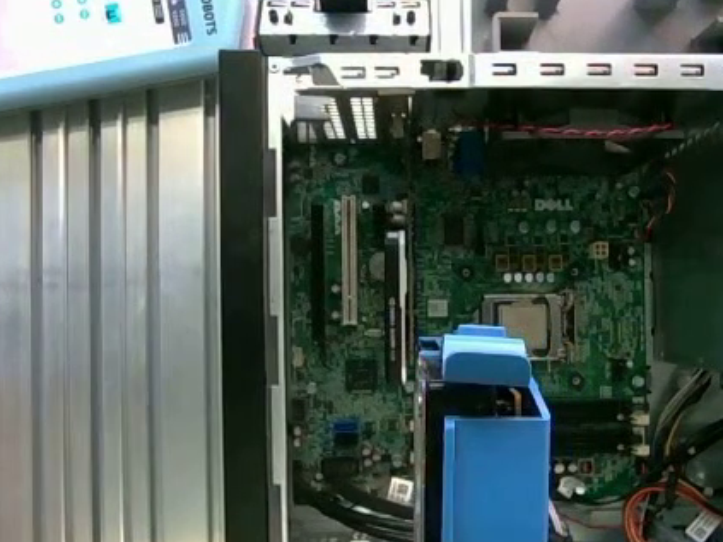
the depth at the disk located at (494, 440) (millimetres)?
121 mm
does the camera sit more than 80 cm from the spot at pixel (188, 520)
no
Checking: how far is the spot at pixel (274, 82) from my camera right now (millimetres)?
317 mm
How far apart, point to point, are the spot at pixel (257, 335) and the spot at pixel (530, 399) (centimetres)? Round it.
19 cm
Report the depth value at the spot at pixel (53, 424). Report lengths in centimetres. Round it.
48 cm
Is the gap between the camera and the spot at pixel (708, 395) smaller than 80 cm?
yes
